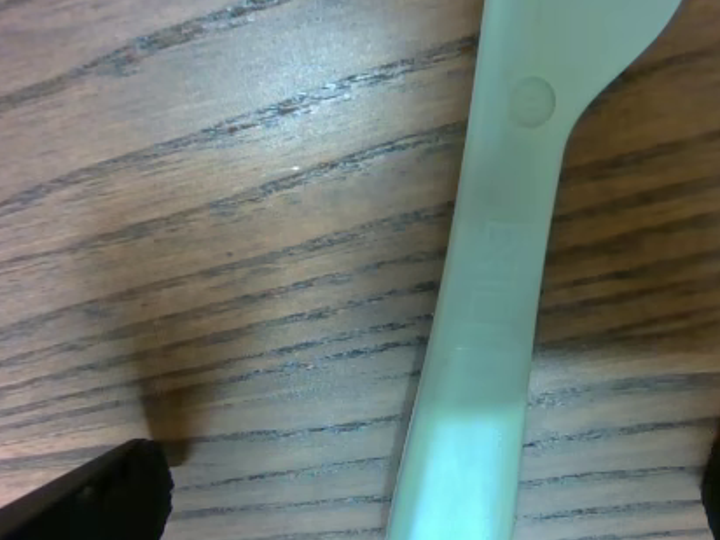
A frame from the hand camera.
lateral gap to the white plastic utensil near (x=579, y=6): right 1.7 cm
